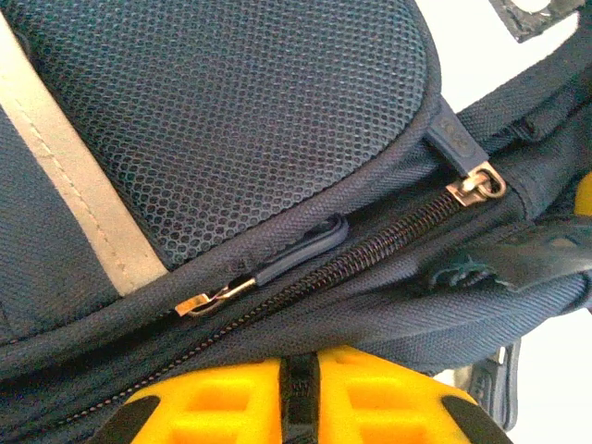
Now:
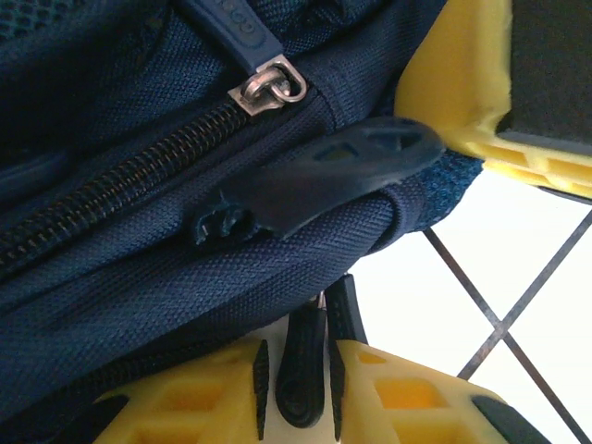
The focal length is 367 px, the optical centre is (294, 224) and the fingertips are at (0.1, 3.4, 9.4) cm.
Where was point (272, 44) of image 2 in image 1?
[480, 155]
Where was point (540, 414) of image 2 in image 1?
out of view
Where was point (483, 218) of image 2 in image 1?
out of view
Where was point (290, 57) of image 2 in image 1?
[491, 163]
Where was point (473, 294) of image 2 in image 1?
out of view
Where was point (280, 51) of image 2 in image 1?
[486, 159]
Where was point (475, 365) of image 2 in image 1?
out of view
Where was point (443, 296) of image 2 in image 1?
out of view
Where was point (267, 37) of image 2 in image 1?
[477, 150]
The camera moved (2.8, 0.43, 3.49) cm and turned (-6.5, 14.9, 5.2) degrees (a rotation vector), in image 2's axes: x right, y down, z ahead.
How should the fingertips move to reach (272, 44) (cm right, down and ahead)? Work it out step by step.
Same point in image 1: (480, 155)
Lens distortion: small
Without the rotation = (480, 155) rotated by (6.5, -14.9, -5.2) degrees = (367, 107)
Shift in x = 367 - 272 = 95 px
Pixels from centre = 367 - 294 = 73 px
Depth = (focal length * move right - pixels from centre * move ahead) / shift = (367 * 2.8 - 73 * 3.49) / 95 = (1027.6 - 254.77) / 95 = 772.83 / 95 = 8.1 cm
Right of the camera = (x - centre x) * depth / focal length = (272 - 294) * 8.1 / 367 = -0.5 cm
Down from the camera = (y - centre y) * depth / focal length = (44 - 224) * 8.1 / 367 = -4.0 cm
From the fingertips = (right, down, depth) - fingertips = (-0.5, -4.0, 8.1) - (0.1, 3.4, 9.4) = (-0.6, -7.4, -1.3) cm
Between the fingers? no
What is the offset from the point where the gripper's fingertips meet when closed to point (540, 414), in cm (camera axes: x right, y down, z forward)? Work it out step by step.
Same point in image 1: out of view, so can't triangulate
Estimated depth ~ 11.9 cm
Right of the camera ~ 8.1 cm
Down from the camera ~ 6.3 cm
From the fingertips = (right, down, depth) - fingertips = (8.1, 6.3, 11.9) - (0.1, 3.4, 9.4) = (8.0, 2.9, 2.5) cm
Between the fingers? no
